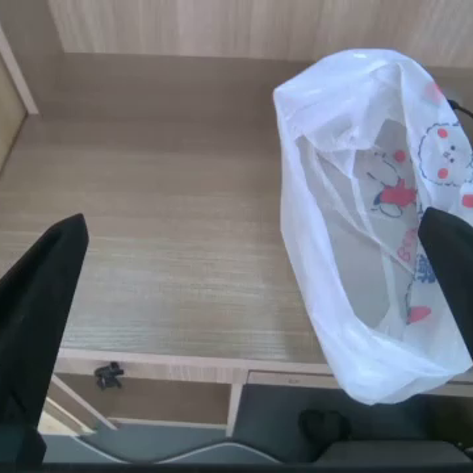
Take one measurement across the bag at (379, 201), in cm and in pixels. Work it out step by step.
Physical span: about 34.4 cm
Opposite edges: (370, 50), (392, 403)
Apparent span = sqrt((392 - 370)^2 + (403 - 50)^2) = 354 px
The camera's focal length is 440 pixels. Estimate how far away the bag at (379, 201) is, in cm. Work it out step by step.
Depth = focal length * physical span / apparent span = 440 * 34.4 / 354 = 42.8 cm
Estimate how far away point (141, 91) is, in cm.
60.0
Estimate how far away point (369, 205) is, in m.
0.489
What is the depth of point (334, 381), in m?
0.456
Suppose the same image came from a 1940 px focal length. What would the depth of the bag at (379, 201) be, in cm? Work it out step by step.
Depth = focal length * physical span / apparent span = 1940 * 34.4 / 354 = 188.5 cm
